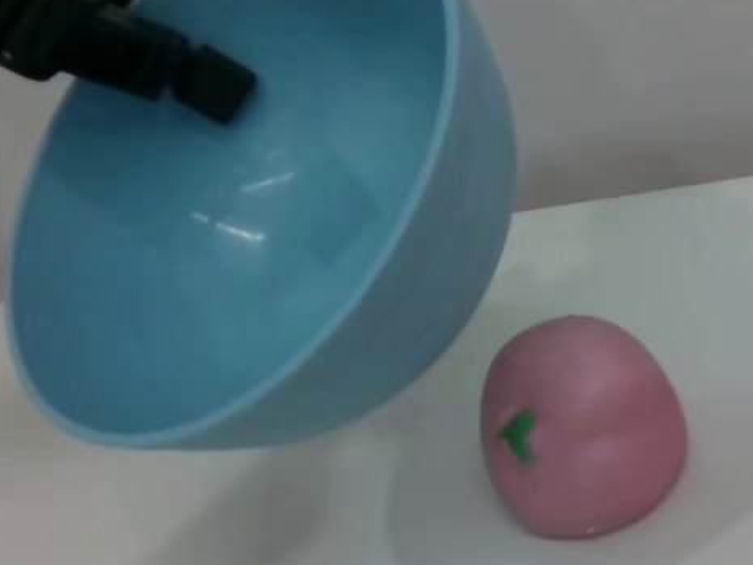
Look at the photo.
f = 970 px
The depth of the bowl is 33.2 cm.
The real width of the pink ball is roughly 5.9 cm.
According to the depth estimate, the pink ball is 26.5 cm from the camera.
